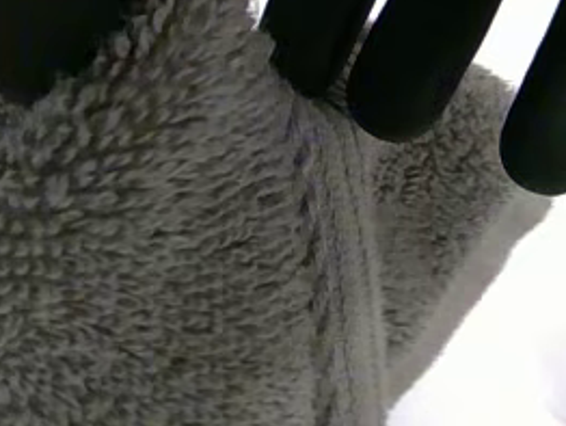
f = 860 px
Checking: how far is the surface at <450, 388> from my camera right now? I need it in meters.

0.294 m

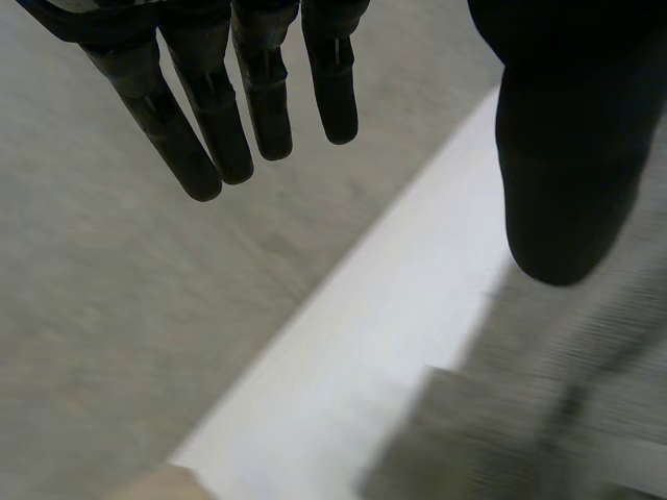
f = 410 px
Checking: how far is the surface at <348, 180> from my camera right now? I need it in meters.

0.747 m

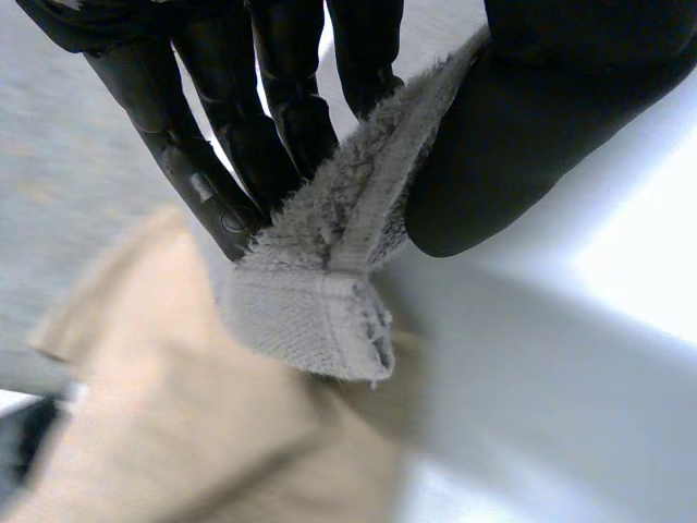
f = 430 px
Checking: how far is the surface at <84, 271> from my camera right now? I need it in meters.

0.580 m

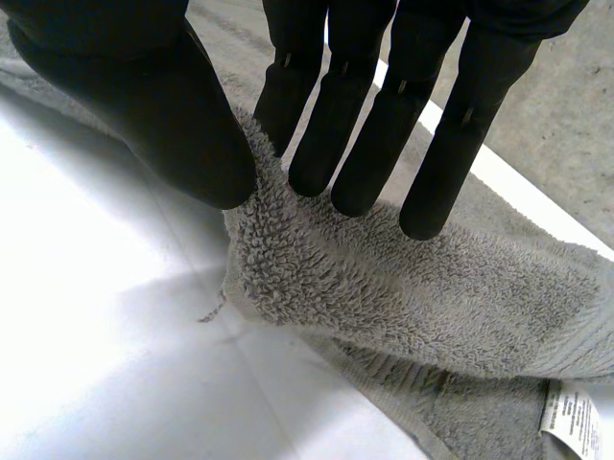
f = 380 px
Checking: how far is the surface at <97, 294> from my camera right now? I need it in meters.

0.148 m

